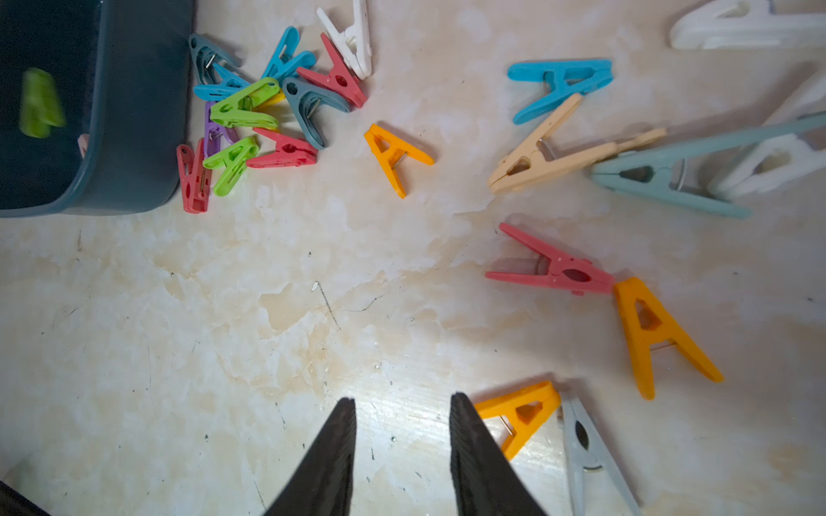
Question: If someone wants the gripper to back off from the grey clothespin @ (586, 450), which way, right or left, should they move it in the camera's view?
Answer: left

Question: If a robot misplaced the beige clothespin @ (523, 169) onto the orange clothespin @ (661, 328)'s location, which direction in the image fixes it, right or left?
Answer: left

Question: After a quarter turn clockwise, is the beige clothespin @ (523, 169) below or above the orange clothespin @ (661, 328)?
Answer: above

